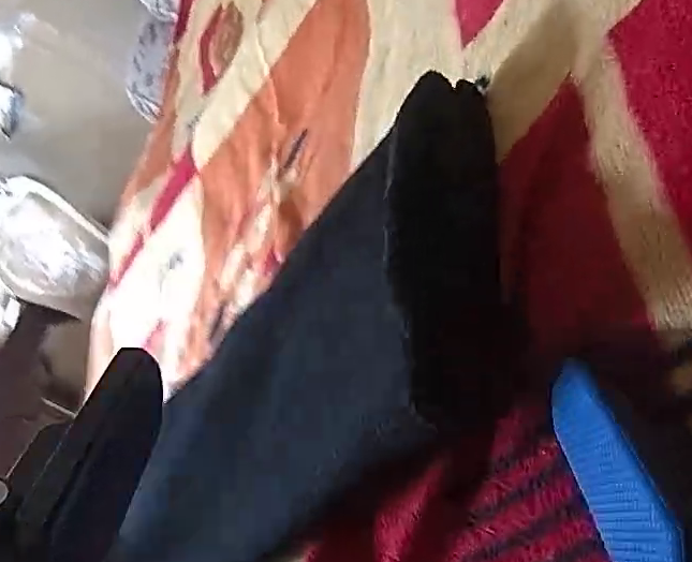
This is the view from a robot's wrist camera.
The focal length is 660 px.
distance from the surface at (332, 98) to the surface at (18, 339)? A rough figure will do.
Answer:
194 cm
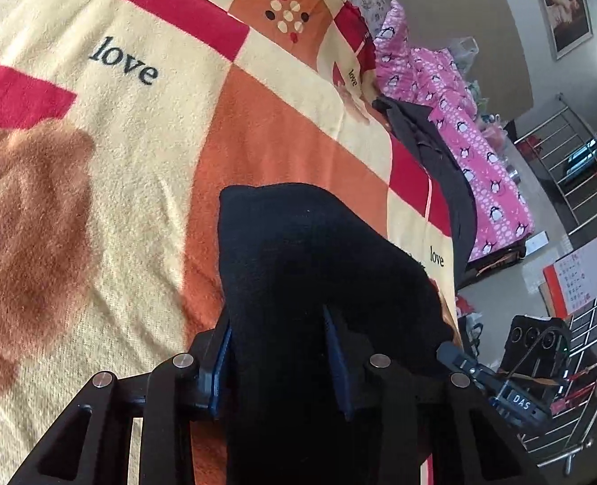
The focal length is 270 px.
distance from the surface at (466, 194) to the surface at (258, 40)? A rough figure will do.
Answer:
76 cm
